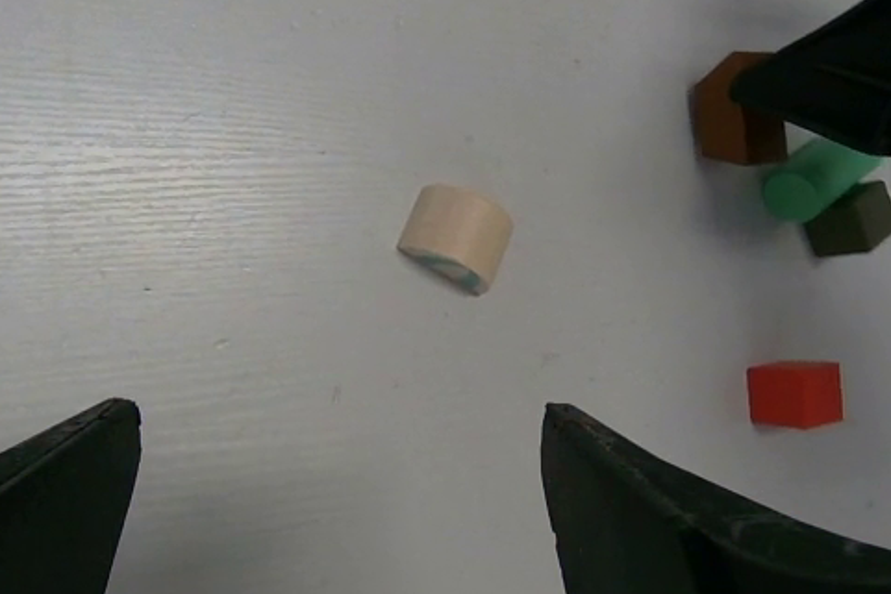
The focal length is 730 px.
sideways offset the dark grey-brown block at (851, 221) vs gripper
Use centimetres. 25.2 centimetres to the right
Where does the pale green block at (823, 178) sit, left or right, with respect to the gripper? right
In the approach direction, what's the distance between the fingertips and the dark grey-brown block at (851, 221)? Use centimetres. 19.7 centimetres
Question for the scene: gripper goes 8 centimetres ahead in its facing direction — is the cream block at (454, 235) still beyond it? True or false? true
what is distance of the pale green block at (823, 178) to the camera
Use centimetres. 35.3 centimetres
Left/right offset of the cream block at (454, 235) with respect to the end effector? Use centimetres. 4.0 centimetres to the right
